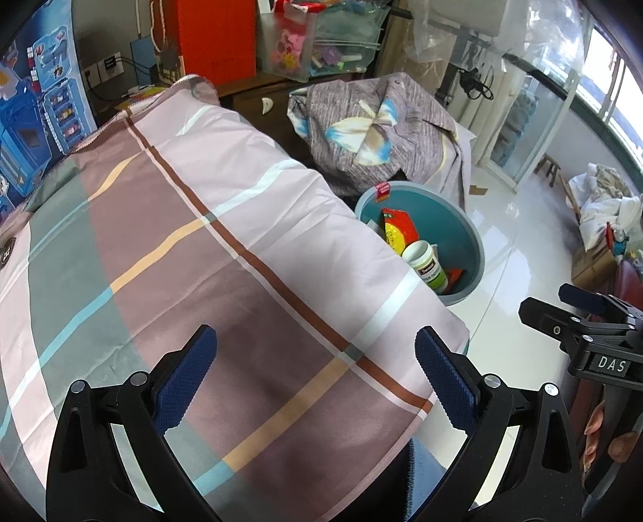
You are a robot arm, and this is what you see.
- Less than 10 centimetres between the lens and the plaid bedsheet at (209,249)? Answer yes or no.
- No
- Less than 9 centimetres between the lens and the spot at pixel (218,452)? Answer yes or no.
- No
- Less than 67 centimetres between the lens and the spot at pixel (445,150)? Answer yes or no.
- Yes
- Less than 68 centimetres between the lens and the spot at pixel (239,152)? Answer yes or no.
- Yes
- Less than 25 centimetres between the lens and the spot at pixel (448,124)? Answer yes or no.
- No
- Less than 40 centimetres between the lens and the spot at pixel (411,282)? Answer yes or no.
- Yes
